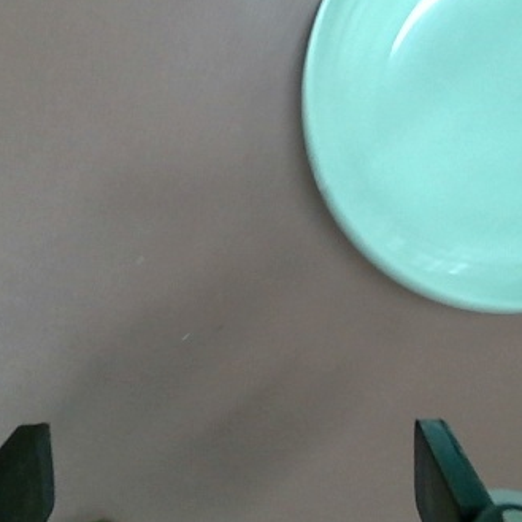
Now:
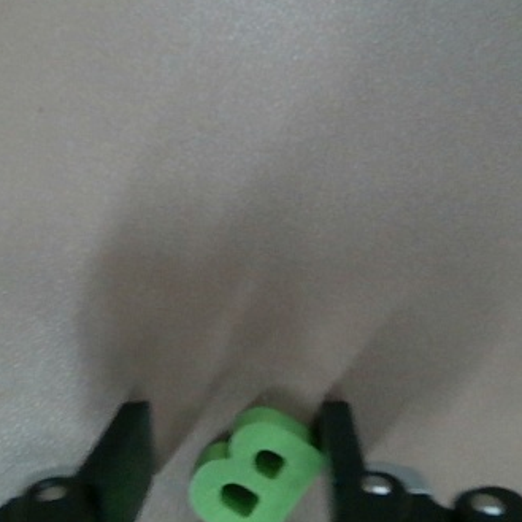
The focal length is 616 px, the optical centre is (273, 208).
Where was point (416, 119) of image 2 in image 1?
[190, 426]
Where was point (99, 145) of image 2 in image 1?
[45, 396]
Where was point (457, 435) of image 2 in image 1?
out of view
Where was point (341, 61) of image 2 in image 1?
[164, 393]
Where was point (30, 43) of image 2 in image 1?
[27, 346]
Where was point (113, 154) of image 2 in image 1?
[51, 402]
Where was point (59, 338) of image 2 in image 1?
hidden
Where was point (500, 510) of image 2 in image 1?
on the gripper
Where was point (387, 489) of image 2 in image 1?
on the gripper
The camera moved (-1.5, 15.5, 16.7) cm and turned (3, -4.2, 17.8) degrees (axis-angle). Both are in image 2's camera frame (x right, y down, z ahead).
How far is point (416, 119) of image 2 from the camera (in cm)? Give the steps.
In image 1: (190, 426)
Lens distortion: small
Without the rotation = (190, 426) rotated by (-3, 4.2, -17.8) degrees = (310, 470)
Shift in y = 470 - 119 = 351 px
Pixels from centre = 470 - 208 = 262 px
Depth = (focal length * move down - pixels from centre * move ahead) / shift = (616 * 15.5 - 262 * 16.7) / 351 = (9548 - 4375.4) / 351 = 5172.6 / 351 = 14.7 cm
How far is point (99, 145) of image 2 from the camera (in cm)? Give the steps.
In image 1: (45, 396)
Lens distortion: small
Without the rotation = (45, 396) rotated by (-3, 4.2, -17.8) degrees = (163, 481)
Shift in y = 481 - 145 = 336 px
Pixels from centre = 481 - 208 = 273 px
Depth = (focal length * move down - pixels from centre * move ahead) / shift = (616 * 15.5 - 273 * 16.7) / 336 = (9548 - 4559.1) / 336 = 4988.9 / 336 = 14.8 cm
